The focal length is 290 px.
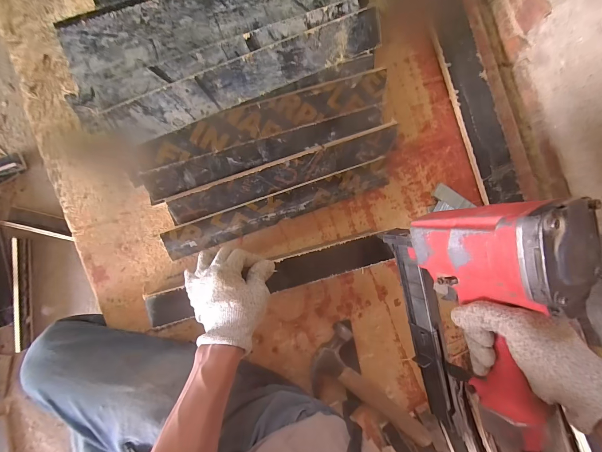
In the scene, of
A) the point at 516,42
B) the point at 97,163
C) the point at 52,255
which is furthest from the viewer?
the point at 52,255

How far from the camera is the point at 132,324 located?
470mm

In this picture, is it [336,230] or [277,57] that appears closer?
[277,57]

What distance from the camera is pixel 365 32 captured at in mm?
376

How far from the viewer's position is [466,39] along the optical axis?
0.50 meters

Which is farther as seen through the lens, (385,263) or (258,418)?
(385,263)

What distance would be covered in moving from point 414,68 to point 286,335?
1.711ft

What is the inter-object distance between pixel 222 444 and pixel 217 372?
121 mm

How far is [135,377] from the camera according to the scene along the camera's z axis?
39.2 cm

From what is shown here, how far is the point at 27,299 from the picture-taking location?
1.01 m

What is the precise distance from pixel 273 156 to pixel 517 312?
1.150 ft

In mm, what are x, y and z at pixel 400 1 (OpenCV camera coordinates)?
(169, -380, 487)

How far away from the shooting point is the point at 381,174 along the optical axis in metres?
0.48

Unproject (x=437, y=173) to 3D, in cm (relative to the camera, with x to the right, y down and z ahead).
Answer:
(24.9, -9.5, 52.2)

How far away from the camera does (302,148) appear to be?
0.45 m

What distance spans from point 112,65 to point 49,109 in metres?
0.20

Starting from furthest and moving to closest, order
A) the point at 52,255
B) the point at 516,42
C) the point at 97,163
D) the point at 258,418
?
the point at 52,255
the point at 516,42
the point at 97,163
the point at 258,418

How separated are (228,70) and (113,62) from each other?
0.14 metres

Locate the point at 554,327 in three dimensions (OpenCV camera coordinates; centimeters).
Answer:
(21.8, 8.7, 24.6)

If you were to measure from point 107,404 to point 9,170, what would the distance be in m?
1.03

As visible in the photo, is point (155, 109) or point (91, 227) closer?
point (155, 109)

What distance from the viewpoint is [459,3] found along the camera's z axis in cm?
49.4

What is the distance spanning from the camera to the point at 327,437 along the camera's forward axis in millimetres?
369
